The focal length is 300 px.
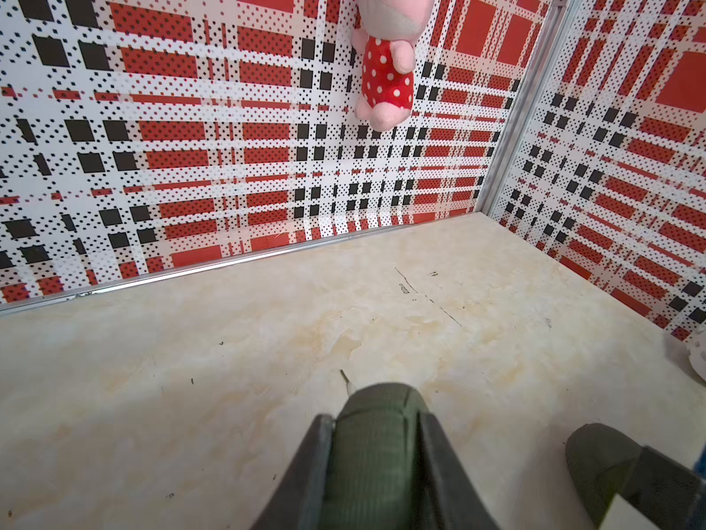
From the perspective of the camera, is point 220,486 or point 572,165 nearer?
point 220,486

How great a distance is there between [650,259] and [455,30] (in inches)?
20.66

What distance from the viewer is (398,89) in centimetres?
37.3

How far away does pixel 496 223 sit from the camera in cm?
69.7

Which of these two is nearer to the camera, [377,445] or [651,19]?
[377,445]

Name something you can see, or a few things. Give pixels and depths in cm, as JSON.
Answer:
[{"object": "green canvas", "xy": [375, 468], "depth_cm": 7.0}]

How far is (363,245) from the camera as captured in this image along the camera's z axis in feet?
1.796

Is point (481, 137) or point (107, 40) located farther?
point (481, 137)

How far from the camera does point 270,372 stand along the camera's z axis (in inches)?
13.02

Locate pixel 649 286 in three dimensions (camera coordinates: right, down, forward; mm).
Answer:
(562, 39, 526)

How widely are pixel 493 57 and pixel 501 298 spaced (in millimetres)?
430

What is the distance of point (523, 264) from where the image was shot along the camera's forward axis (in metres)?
0.575

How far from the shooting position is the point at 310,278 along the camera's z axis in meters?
0.458

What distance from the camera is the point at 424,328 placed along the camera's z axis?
407 millimetres

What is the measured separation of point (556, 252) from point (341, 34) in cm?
60.6

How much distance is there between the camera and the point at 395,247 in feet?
1.822

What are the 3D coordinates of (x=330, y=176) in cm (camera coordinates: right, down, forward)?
(-3.8, -14.9, 53.3)

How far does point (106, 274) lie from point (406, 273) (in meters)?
0.433
